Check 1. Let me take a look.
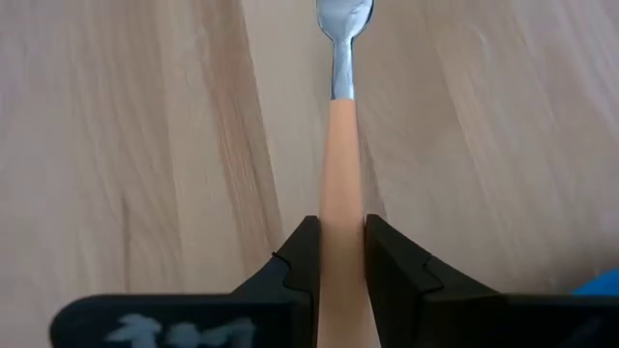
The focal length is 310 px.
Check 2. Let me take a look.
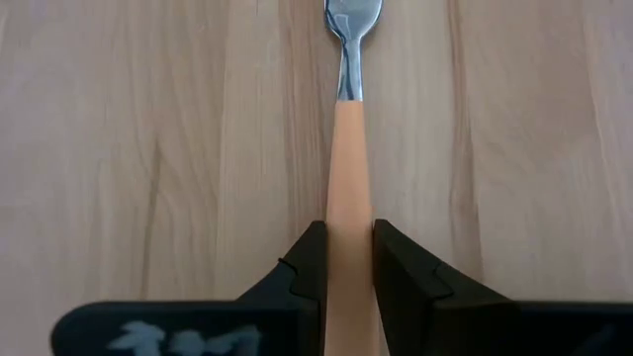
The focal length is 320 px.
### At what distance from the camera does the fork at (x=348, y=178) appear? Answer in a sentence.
The distance between the lens and the fork at (x=348, y=178) is 102 mm.

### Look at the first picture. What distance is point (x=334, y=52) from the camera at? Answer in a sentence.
Relative to the camera, point (x=334, y=52) sits at a depth of 116 mm.

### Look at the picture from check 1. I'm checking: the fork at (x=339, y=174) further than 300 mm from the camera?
No

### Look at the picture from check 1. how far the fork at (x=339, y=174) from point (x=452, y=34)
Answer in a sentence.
A straight line from the fork at (x=339, y=174) to point (x=452, y=34) would be 113 mm long.

